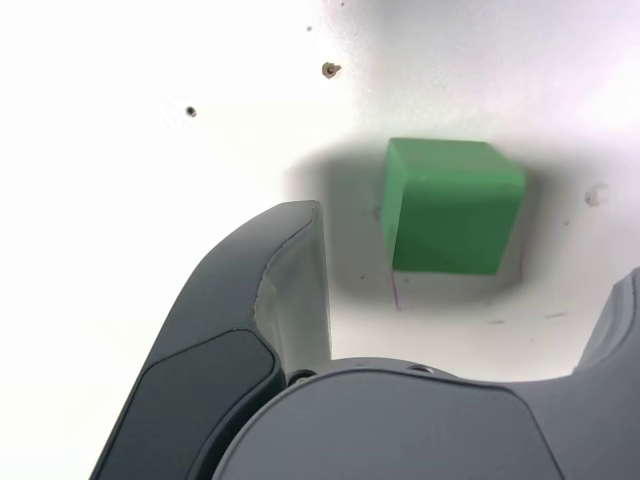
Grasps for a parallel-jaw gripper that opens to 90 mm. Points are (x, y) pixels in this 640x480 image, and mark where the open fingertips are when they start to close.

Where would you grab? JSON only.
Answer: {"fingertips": [[385, 250], [498, 127]]}

